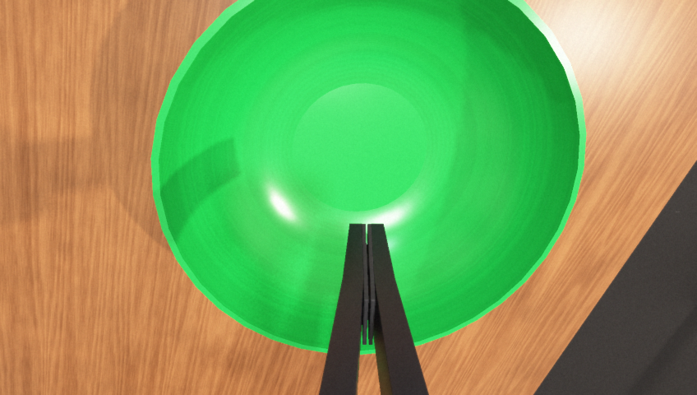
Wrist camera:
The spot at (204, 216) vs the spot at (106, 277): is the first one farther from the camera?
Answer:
No
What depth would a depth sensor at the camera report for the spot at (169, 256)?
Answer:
266 millimeters
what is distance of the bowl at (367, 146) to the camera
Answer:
243 millimeters
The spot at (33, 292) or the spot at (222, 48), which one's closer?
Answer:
The spot at (222, 48)
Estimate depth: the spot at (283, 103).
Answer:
224 millimeters
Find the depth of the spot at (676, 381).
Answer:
1482 millimeters
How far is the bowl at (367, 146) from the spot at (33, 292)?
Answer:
233 millimeters
